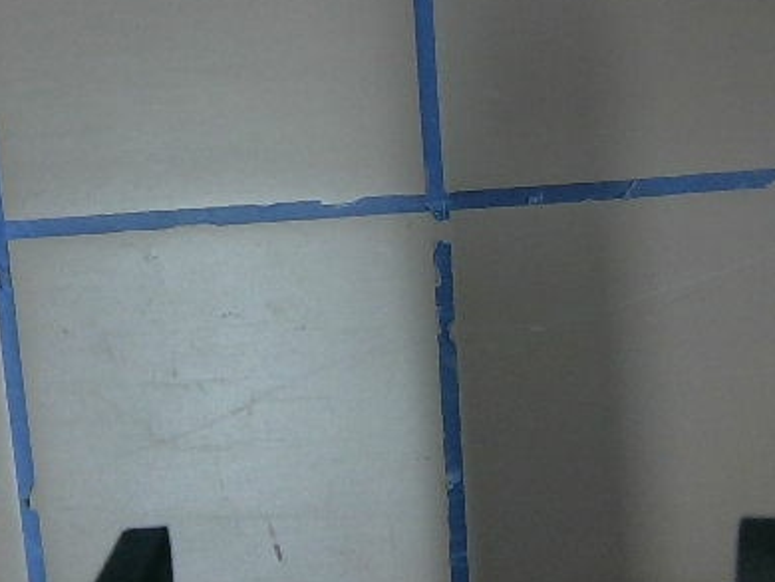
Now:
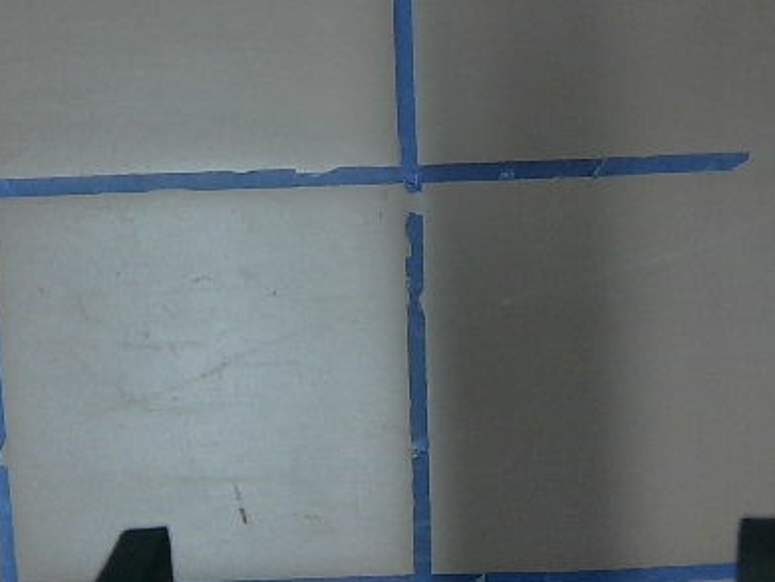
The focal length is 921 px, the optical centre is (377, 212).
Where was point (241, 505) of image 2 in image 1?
[275, 542]
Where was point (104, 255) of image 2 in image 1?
[128, 294]
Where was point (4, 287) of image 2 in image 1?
[28, 329]
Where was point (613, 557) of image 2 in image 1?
out of view
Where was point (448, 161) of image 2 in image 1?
[474, 188]
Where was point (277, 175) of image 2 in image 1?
[301, 208]
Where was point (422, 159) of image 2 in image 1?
[448, 187]
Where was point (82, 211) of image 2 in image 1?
[104, 250]
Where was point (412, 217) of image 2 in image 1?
[440, 246]
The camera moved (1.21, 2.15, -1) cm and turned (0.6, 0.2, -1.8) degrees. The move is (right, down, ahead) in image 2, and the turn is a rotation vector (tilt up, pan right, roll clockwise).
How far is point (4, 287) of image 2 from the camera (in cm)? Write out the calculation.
In image 1: (28, 329)
Lens distortion: small
Without the rotation = (28, 329) rotated by (-0.6, -0.2, 1.8) degrees = (20, 328)
Shift in y = 328 − 287 = 41 px
Pixels from centre = 328 − 212 = 116 px
Depth = (focal length × move down − pixels from centre × move ahead) / shift = (921 × 2.15 − 116 × (-1)) / 41 = (1980.15 − (-116)) / 41 = 2096.15 / 41 = 51.1 cm
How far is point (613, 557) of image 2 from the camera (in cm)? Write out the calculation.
In image 1: out of view, so can't triangulate
Depth ≈ 53.5 cm
